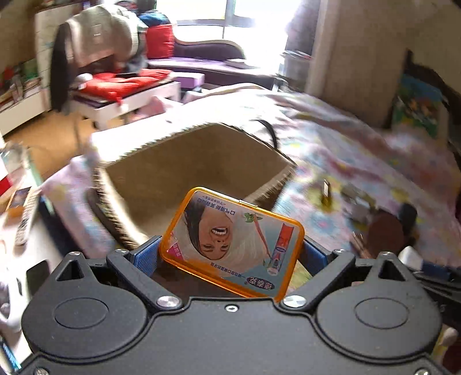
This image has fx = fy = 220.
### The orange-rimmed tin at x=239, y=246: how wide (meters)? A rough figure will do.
Best guess: 0.05 m.

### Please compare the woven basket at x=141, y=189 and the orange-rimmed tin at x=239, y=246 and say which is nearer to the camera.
I'd say the orange-rimmed tin.

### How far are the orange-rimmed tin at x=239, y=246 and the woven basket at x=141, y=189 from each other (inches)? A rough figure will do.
Approximately 9 in.

